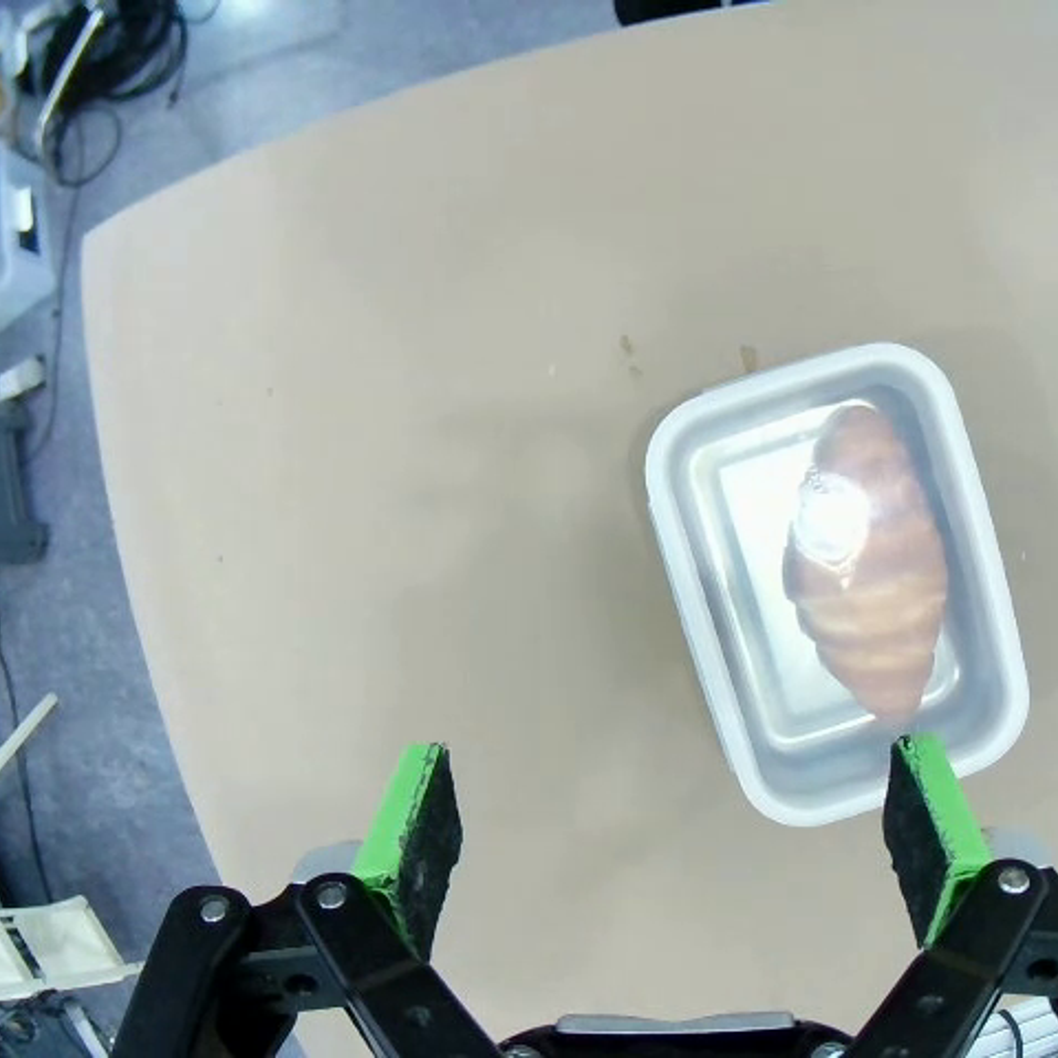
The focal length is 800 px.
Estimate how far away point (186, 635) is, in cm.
39.8
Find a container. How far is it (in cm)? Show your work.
Location: (730, 452)
Edge pixels: (683, 630), (994, 538)
Size in pixels = √((994 − 683)² + (630 − 538)²) = 324 px
True size ≈ 13.8 cm
Depth = focal length × true size / size in pixels = 800 × 13.8 / 324 = 34.1 cm
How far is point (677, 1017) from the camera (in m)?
0.404
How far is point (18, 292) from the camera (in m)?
1.165
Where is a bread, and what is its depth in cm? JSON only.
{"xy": [862, 560], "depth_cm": 33.2}
